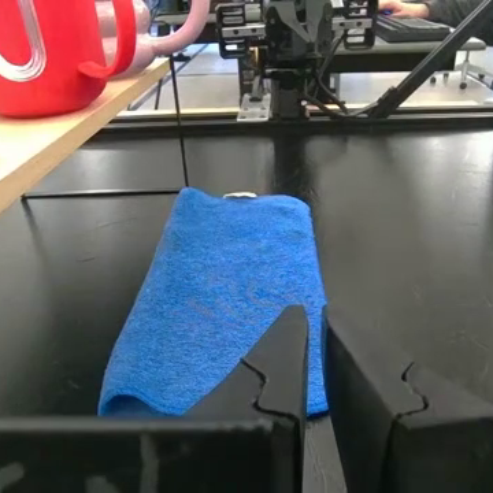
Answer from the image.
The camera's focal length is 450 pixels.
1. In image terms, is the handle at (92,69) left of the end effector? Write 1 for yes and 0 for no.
1
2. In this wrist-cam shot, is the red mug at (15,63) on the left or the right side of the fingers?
Left
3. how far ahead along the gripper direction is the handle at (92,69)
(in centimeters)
17.5 cm
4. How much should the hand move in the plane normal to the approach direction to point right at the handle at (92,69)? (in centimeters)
11.4 cm to the left / 6.7 cm up
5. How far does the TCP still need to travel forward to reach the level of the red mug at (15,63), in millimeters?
91 mm
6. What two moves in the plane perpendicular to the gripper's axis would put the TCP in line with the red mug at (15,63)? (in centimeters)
11.2 cm to the left / 6.6 cm up
